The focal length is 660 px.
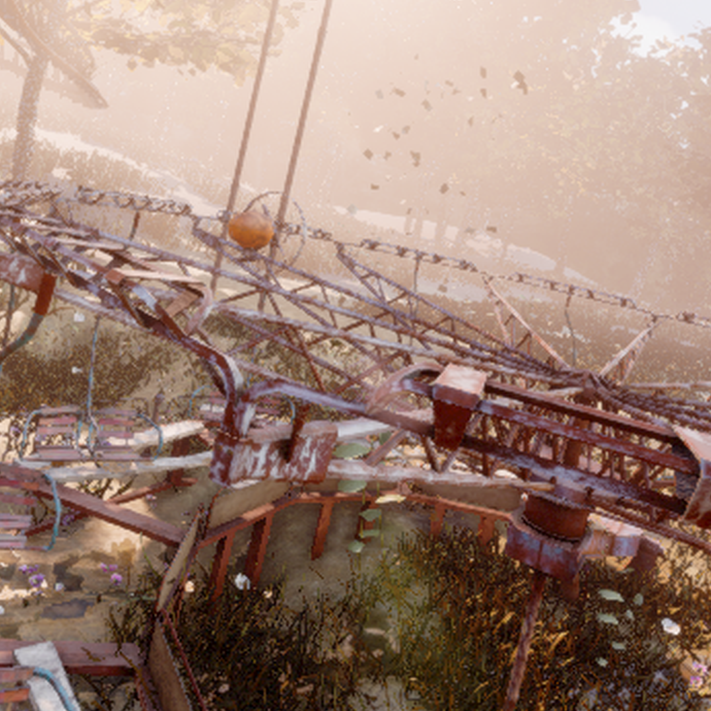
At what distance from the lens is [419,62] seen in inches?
2223

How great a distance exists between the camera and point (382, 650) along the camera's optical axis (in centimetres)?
758

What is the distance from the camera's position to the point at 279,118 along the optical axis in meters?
64.5

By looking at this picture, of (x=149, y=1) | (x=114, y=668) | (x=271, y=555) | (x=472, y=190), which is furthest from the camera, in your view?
(x=472, y=190)

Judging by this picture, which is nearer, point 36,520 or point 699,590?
point 36,520

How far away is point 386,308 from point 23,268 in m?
4.01

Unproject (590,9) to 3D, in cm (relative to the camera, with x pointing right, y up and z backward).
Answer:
(2342, 3454, -6034)

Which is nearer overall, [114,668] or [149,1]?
[114,668]

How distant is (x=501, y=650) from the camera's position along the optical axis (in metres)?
7.84

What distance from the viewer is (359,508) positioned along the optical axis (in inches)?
415

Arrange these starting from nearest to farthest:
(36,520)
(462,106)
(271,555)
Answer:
(36,520), (271,555), (462,106)

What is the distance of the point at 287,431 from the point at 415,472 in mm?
1045

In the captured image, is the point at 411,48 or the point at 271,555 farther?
the point at 411,48

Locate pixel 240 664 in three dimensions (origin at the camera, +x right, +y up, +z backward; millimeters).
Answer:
(-1159, -2999, -7316)

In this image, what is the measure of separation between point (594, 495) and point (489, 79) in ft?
193

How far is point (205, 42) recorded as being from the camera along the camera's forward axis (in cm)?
2366

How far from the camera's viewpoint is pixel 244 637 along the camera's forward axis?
7.42 m

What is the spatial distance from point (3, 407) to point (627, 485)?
1225cm

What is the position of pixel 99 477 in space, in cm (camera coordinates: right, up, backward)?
(-301, -134, -817)

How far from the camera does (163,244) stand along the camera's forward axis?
30.8 metres

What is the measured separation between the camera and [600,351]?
1165 inches

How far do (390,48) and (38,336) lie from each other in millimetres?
50575

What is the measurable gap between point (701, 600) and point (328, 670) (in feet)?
19.8
